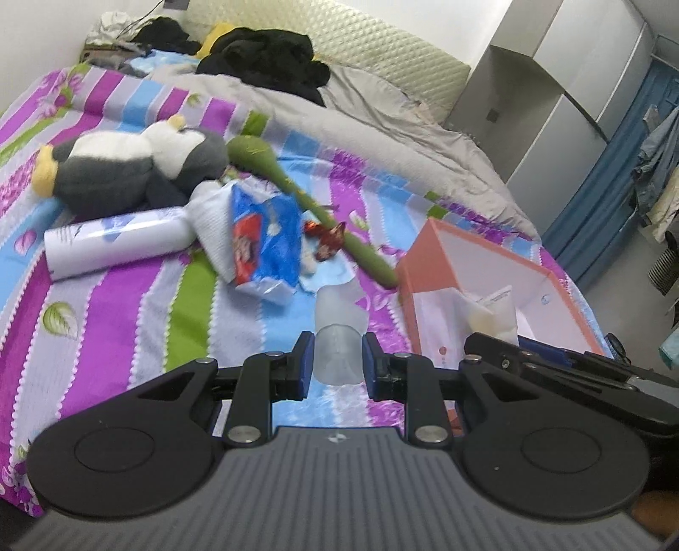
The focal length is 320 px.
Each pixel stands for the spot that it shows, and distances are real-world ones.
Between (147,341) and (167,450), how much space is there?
0.916 ft

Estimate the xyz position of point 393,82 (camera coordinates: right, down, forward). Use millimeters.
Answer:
(338, -1147, 1724)

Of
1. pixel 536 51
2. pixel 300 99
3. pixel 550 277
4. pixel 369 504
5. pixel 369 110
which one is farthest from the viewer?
pixel 536 51

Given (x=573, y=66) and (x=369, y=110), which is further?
(x=573, y=66)

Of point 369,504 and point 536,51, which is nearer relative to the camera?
point 369,504

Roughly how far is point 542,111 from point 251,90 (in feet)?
6.10

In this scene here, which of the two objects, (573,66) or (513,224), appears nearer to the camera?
(513,224)

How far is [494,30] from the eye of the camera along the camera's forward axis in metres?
1.53

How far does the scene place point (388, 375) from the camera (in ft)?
0.32

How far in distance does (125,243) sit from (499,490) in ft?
1.31

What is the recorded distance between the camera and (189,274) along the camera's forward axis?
0.38 m

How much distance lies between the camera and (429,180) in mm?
788

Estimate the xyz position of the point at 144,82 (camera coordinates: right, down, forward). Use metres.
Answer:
(-0.467, -0.444, 0.562)

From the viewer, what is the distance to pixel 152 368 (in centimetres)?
25.9

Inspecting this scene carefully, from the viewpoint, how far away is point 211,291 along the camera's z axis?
367mm

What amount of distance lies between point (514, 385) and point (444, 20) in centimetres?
226.2

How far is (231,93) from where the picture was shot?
64.4 centimetres

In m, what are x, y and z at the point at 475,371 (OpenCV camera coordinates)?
(0.042, 0.032, 0.088)

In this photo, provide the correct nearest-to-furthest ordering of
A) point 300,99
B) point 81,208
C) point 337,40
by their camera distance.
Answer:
1. point 81,208
2. point 300,99
3. point 337,40

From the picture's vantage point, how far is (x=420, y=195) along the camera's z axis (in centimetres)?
78.1

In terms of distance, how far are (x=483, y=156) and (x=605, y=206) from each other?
136.4cm

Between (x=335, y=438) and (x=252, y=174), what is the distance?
59.4 cm

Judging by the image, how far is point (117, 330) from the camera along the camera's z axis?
264mm
